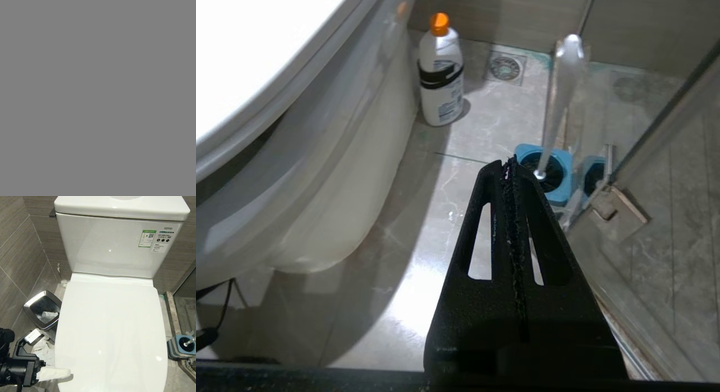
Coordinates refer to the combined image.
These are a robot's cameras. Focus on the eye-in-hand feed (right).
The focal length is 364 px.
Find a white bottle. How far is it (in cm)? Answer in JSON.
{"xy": [441, 73], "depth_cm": 66.1}
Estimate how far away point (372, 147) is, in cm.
59.2
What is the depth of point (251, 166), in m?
0.313
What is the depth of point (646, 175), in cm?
35.4
